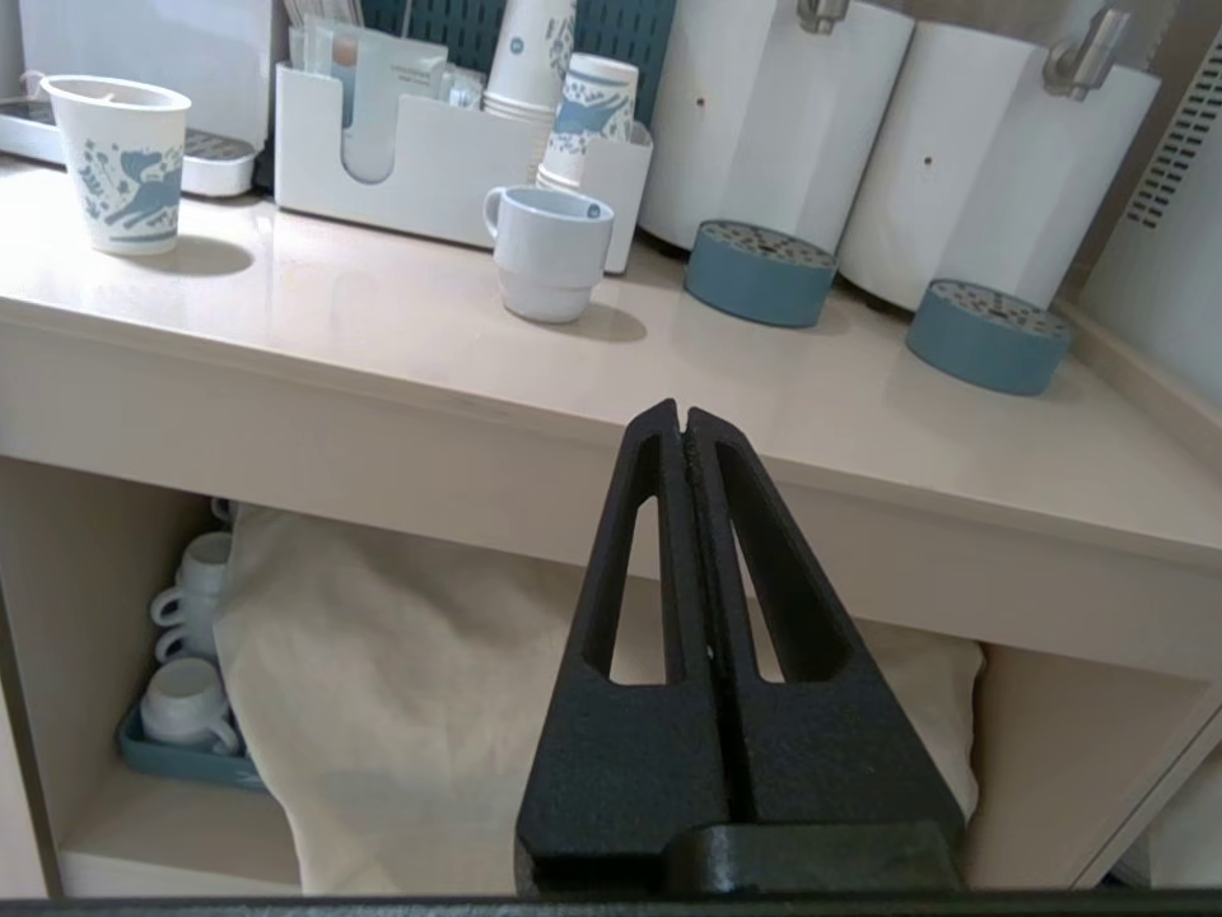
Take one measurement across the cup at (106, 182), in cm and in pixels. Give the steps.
Real span ≈ 10.9 cm
Edge pixels: (99, 250), (117, 79)
Apparent span = √((117 − 99)² + (250 − 79)²) = 172 px
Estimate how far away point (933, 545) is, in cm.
49.3
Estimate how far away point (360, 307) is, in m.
0.516
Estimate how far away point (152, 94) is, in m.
0.513
